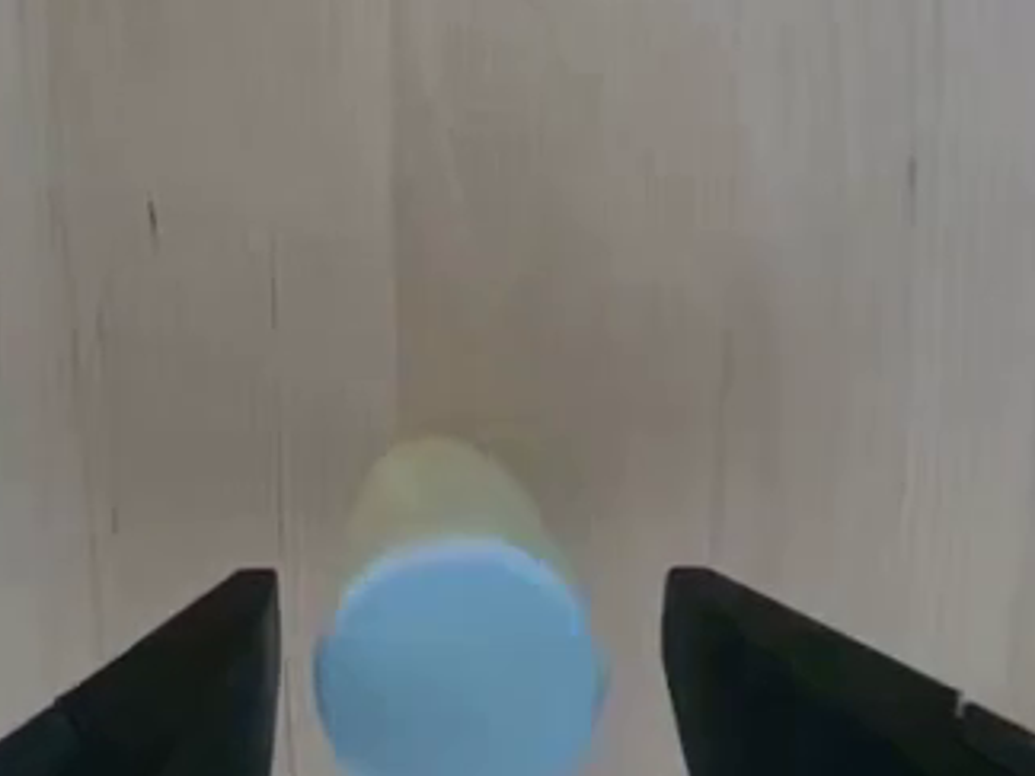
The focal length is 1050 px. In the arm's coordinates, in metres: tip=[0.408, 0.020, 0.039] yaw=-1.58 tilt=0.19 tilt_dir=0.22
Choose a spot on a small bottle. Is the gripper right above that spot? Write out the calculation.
Small bottle: pixel (455, 653)
Where the gripper would land: (482, 620)
Offset right in the image: about -0.004 m
Offset up in the image: about 0.001 m
Image right, in the arm's axes = (cos(yaw), sin(yaw)) = (cos(-1.58), sin(-1.58)) = (-0.009, -1.000)
Image up, in the arm's axes = (-sin(yaw), cos(yaw)) = (1.000, -0.009)
Move = offset right * image right + offset up * image up = -0.004 * (-0.009, -1.000) + 0.001 * (1.000, -0.009) = (0.001, 0.004) m
Goal = tip + move = (0.408, 0.020) + (0.001, 0.004) = (0.409, 0.024) m
Distance to move = sqrt(0.001^2 + 0.004^2) = 0.004 m
Lined up (within 0.02 m)? 0.004 < 0.02, so yes
